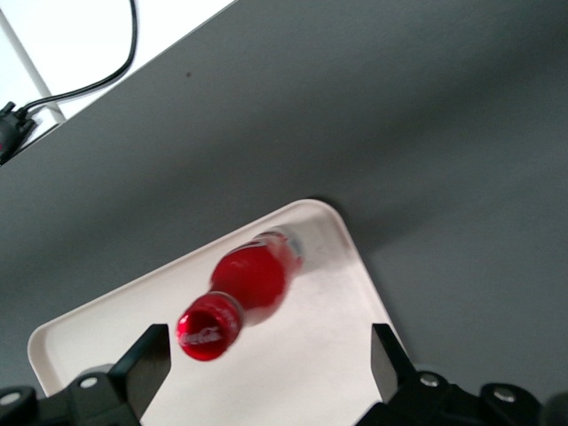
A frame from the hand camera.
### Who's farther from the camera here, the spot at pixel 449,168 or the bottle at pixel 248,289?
the spot at pixel 449,168

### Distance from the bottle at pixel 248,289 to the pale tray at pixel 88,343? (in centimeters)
28.0 centimeters

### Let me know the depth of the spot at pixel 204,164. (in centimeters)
33.4 centimeters

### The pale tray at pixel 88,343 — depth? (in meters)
0.369 meters

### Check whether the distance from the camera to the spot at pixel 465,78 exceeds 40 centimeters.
no

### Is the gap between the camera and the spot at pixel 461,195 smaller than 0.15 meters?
no

